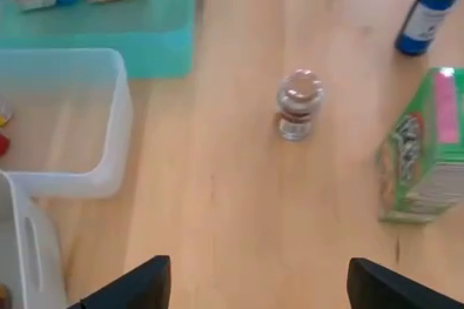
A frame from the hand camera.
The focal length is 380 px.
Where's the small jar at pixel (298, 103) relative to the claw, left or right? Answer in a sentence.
From the hand's current position, the small jar at pixel (298, 103) is to the right.
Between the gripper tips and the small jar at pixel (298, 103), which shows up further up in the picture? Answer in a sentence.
The small jar at pixel (298, 103) is further up in the picture.
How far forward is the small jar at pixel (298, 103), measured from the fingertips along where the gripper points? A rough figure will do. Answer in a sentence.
The gripper's remaining advance to be level with the small jar at pixel (298, 103) is 24 centimetres.
